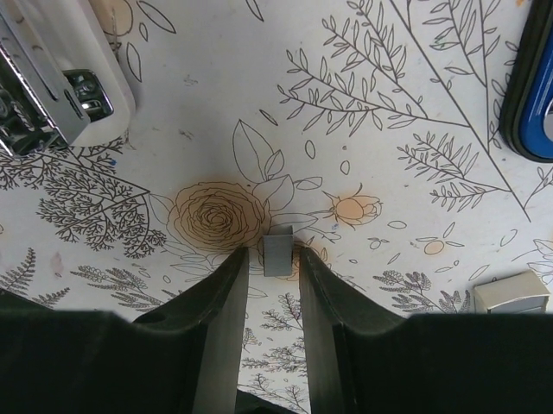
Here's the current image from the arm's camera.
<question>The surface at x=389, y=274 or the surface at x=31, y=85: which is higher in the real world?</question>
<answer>Of the surface at x=389, y=274 and the surface at x=31, y=85, the surface at x=31, y=85 is higher.</answer>
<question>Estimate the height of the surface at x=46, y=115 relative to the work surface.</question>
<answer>Relative to the work surface, the height of the surface at x=46, y=115 is 3.2 centimetres.</answer>
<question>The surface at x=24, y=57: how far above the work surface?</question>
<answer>Measured up from the work surface, the surface at x=24, y=57 is at 2.7 centimetres.</answer>
